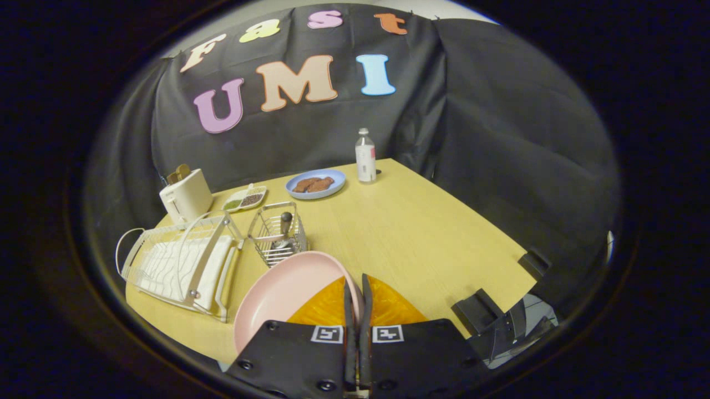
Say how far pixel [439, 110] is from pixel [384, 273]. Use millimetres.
Roughly 982mm in a straight line.

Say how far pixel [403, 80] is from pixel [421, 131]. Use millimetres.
Roughly 346mm in a straight line.

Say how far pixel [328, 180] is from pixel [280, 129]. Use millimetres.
Roughly 416mm in a straight line.

